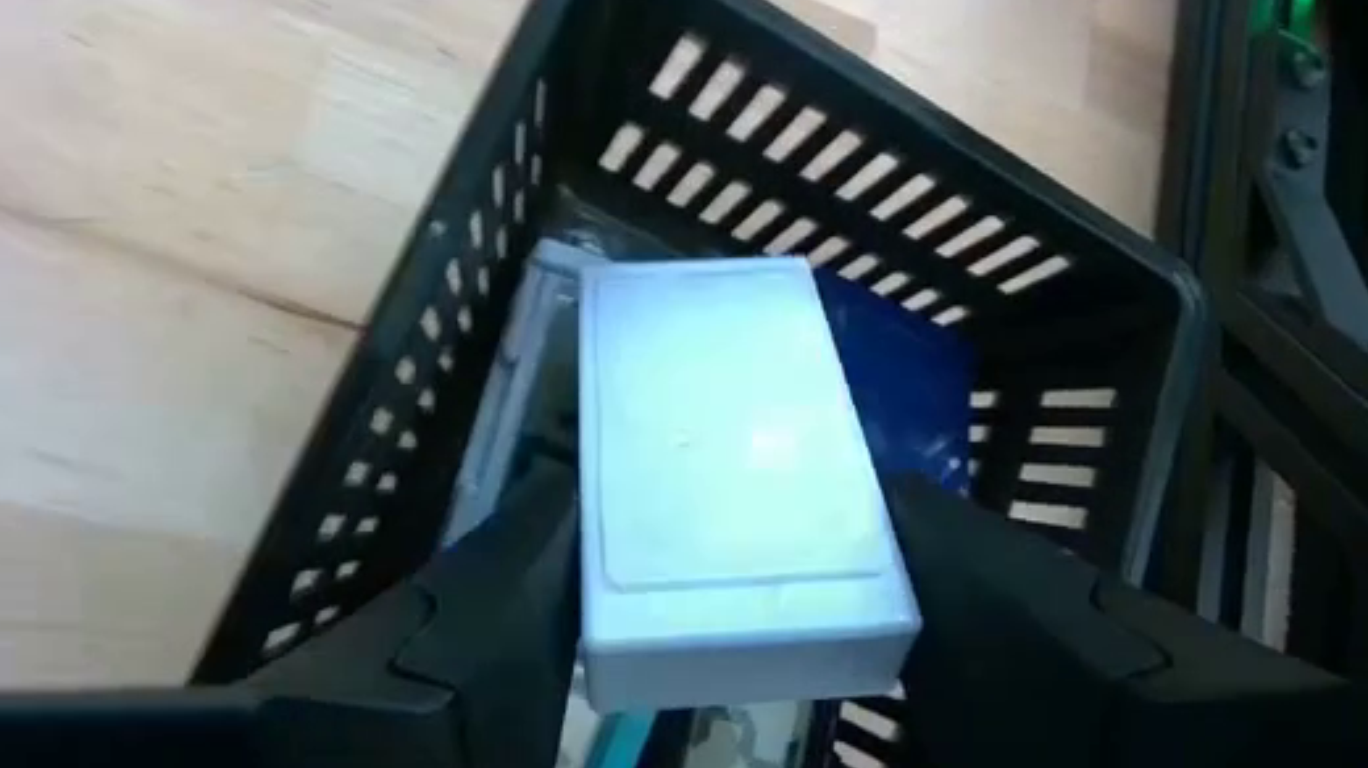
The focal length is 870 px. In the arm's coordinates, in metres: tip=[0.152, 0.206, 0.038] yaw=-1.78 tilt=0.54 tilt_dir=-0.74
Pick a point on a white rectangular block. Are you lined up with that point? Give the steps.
White rectangular block: at (735, 466)
Where the gripper would land: (746, 516)
Error right in the picture ≈ -0.005 m
Error up in the picture ≈ 0.006 m
Picture right, in the arm's axes = (cos(yaw), sin(yaw)) = (cos(-1.78), sin(-1.78)) = (-0.208, -0.978)
Picture up, in the arm's axes = (-sin(yaw), cos(yaw)) = (0.978, -0.208)
Move = error right · picture right + error up · picture up = -0.005 · (-0.208, -0.978) + 0.006 · (0.978, -0.208) = (0.007, 0.004) m
Goal = tip + move = (0.152, 0.206) + (0.007, 0.004) = (0.159, 0.210) m
Distance to move = √(0.007² + 0.004²) = 0.008 m
Lined up (within 0.02 m)? 0.008 < 0.02, so yes
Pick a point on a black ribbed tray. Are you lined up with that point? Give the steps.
Black ribbed tray: at (1064, 269)
Where the gripper would land: (746, 516)
Error right in the picture ≈ 0.061 m
Error up in the picture ≈ 0.039 m
Picture right, in the arm's axes = (cos(yaw), sin(yaw)) = (cos(-1.78), sin(-1.78)) = (-0.208, -0.978)
Picture up, in the arm's axes = (-sin(yaw), cos(yaw)) = (0.978, -0.208)
Move = error right · picture right + error up · picture up = 0.061 · (-0.208, -0.978) + 0.039 · (0.978, -0.208) = (0.025, -0.068) m
Goal = tip + move = (0.152, 0.206) + (0.025, -0.068) = (0.177, 0.138) m
Distance to move = √(0.025² + (-0.068)²) = 0.072 m
Lined up (within 0.02 m)? 0.072 ≥ 0.02, so no
